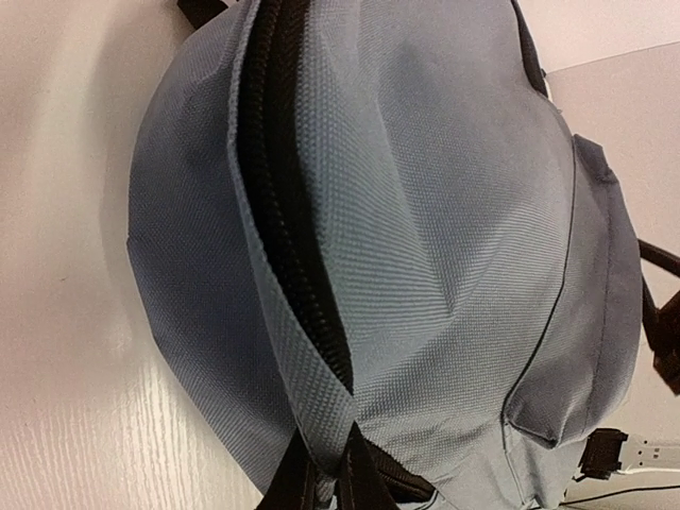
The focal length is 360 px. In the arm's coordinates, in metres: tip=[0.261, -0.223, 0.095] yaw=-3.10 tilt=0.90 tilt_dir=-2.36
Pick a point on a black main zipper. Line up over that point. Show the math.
Black main zipper: pixel (278, 213)
Where the gripper would land: (200, 369)
Offset right in the picture ≈ -0.031 m, after correcting for the viewing angle (in raw pixels, the point is right of the landing spot)
Offset up in the picture ≈ 0.055 m
Picture right, in the arm's axes = (cos(yaw), sin(yaw)) = (cos(-3.10), sin(-3.10)) = (-0.999, -0.042)
Picture up, in the arm's axes = (-sin(yaw), cos(yaw)) = (0.042, -0.999)
Move = offset right × picture right + offset up × picture up = -0.031 × (-0.999, -0.042) + 0.055 × (0.042, -0.999) = (0.033, -0.054) m
Target = tip + move = (0.261, -0.223) + (0.033, -0.054) = (0.294, -0.277) m
Distance to move = √(0.033² + (-0.054)²) = 0.063 m
Lined up already (within 0.02 m)? 0.063 ≥ 0.02, so no
